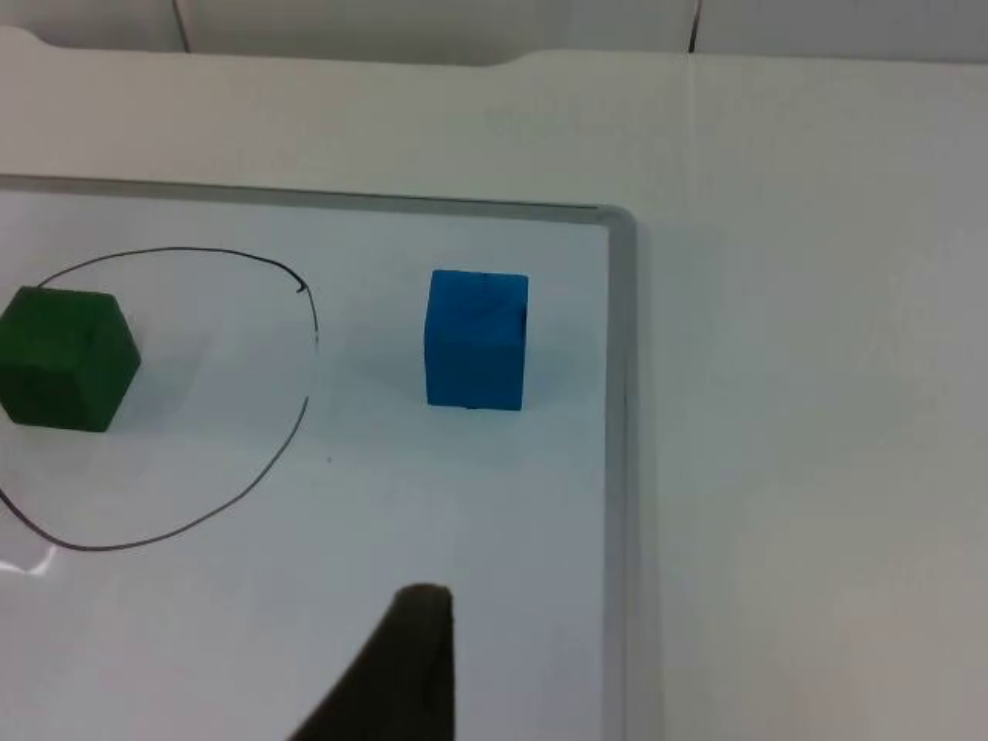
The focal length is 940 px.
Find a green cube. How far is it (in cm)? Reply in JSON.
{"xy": [67, 360], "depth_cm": 43.4}
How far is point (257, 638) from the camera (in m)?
0.395
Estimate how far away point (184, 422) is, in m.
0.472
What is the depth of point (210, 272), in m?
0.545
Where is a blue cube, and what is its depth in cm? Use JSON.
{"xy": [476, 341], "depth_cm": 44.2}
